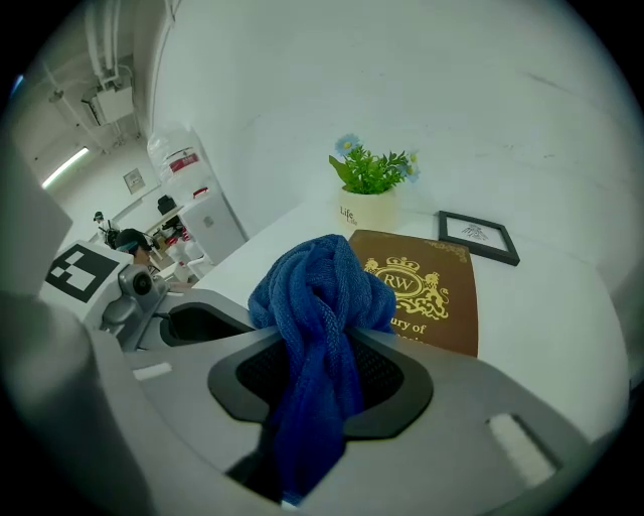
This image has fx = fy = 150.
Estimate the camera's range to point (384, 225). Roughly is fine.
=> 26 centimetres.
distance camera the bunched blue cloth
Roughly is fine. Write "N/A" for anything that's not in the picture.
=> 9 centimetres.
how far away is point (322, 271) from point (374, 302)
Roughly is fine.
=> 4 centimetres.
